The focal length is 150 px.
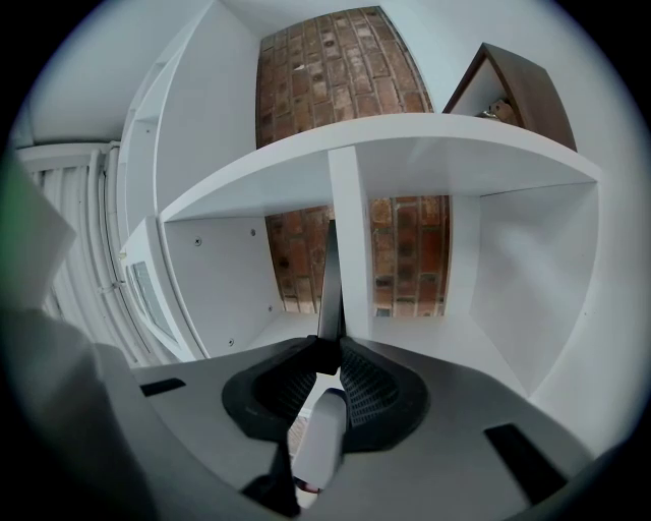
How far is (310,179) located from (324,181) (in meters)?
0.016

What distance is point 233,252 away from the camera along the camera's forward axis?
0.851 feet

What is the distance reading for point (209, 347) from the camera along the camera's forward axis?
0.190 meters

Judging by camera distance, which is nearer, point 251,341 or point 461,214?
point 461,214

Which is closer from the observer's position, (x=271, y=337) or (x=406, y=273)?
(x=271, y=337)

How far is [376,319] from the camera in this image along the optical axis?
0.328 meters

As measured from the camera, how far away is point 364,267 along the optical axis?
82mm

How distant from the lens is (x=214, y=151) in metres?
0.214

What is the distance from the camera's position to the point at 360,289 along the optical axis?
0.085 m

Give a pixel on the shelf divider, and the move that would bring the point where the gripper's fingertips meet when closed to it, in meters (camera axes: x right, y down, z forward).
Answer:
(350, 234), offset (0.019, -0.066, -0.027)

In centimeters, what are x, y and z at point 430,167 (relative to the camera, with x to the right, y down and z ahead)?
(8.1, -7.3, 9.7)

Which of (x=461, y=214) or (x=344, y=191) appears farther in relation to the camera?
(x=461, y=214)

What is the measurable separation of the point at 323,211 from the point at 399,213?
185 millimetres

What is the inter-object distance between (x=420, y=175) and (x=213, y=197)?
7.64 inches

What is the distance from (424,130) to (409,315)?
0.446 meters

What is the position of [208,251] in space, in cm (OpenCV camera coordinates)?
(-19.2, -1.3, 20.9)

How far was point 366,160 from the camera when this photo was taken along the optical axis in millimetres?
88

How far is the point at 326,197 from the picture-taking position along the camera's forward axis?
0.214 meters
